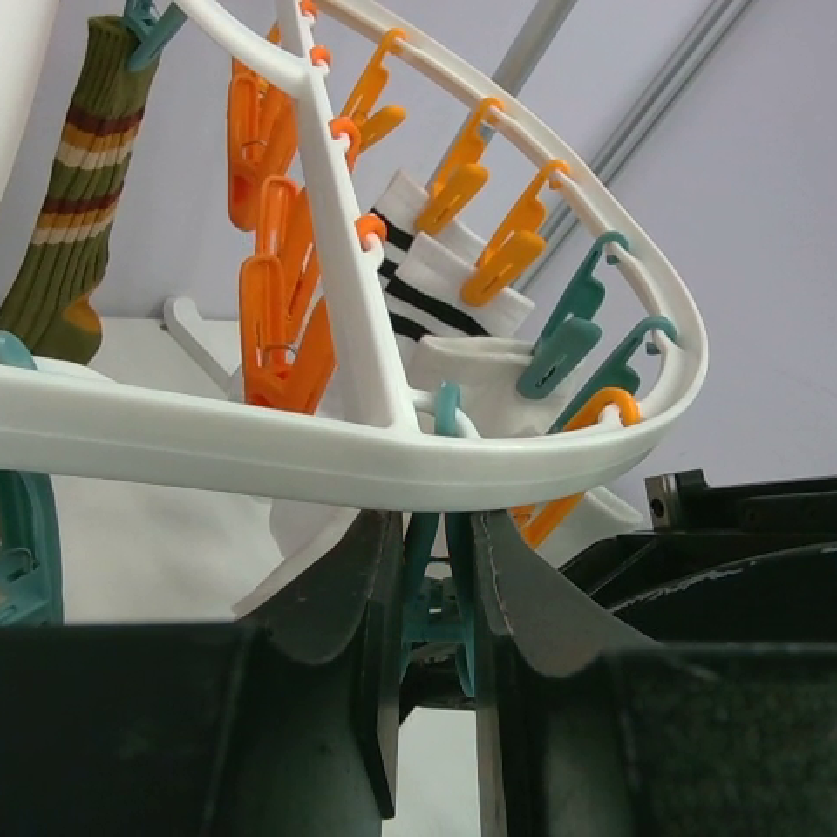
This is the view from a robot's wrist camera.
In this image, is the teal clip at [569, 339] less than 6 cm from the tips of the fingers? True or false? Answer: False
